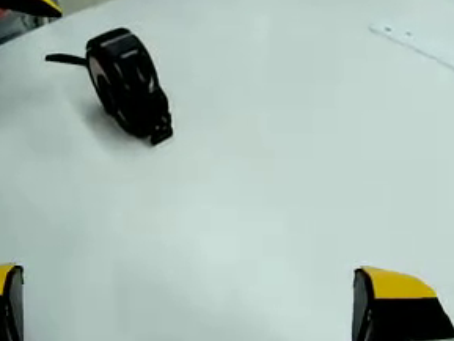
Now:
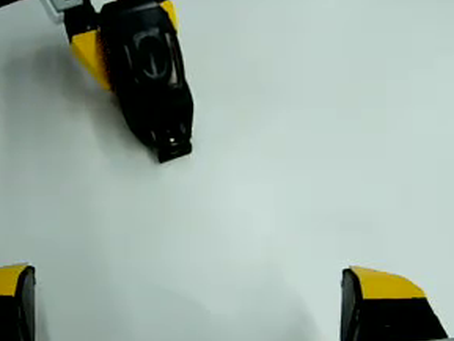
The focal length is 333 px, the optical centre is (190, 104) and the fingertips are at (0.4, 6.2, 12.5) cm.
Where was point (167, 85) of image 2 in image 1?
[147, 90]
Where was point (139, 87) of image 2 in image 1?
[129, 90]
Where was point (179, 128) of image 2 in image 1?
[161, 119]
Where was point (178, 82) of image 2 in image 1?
[154, 88]
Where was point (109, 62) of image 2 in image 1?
[100, 81]
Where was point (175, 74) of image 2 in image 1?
[152, 82]
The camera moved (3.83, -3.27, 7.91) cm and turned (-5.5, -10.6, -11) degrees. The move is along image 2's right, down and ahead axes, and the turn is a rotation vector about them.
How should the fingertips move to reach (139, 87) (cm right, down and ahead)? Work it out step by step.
Same point in image 1: (129, 90)
Lens distortion: small
Corrected for the turn = (129, 90) rotated by (5.5, 10.6, 11) degrees = (197, 53)
Parallax in x = 197 - 139 = 58 px
Pixels from centre = 197 - 190 = 7 px
Depth = (focal length × move right - pixels from centre × move ahead) / parallax = (333 × 3.83 - 7 × 7.91) / 58 = (1275.39 - 55.37) / 58 = 1220.02 / 58 = 21.0 cm
Right of the camera = (x - centre x) × depth / focal length = (139 - 190) × 21.0 / 333 = -3.2 cm
Down from the camera = (y - centre y) × depth / focal length = (87 - 104) × 21.0 / 333 = -1.1 cm
From the fingertips = (right, down, depth) - fingertips = (-3.2, -1.1, 21.0) - (0.4, 6.2, 12.5) = (-3.6, -7.3, 8.5) cm
Would the fingertips close on that exact spot? no
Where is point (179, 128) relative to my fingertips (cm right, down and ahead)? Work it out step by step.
Same point in image 1: (161, 119)
Lens distortion: small
Corrected for the turn = (161, 119) rotated by (5.5, 10.6, 11) degrees = (223, 87)
Parallax in x = 223 - 179 = 44 px
Pixels from centre = 223 - 190 = 33 px
Depth = (focal length × move right - pixels from centre × move ahead) / parallax = (333 × 3.83 - 33 × 7.91) / 44 = (1275.39 - 261.03) / 44 = 1014.36 / 44 = 23.1 cm
Right of the camera = (x - centre x) × depth / focal length = (179 - 190) × 23.1 / 333 = -0.8 cm
Down from the camera = (y - centre y) × depth / focal length = (128 - 104) × 23.1 / 333 = 1.7 cm
From the fingertips = (right, down, depth) - fingertips = (-0.8, 1.7, 23.1) - (0.4, 6.2, 12.5) = (-1.2, -4.5, 10.6) cm
Would the fingertips close on that exact spot? no
